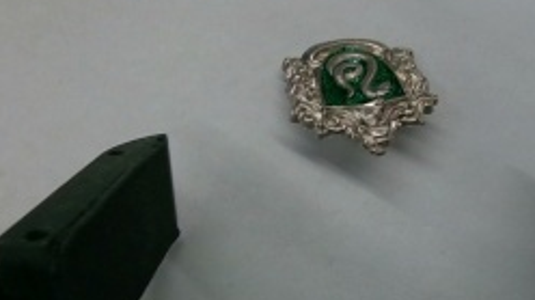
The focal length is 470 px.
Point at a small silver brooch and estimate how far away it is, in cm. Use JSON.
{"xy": [357, 89], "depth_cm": 10.7}
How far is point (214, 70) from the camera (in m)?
0.120
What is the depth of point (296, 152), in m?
0.110
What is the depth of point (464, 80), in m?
0.120
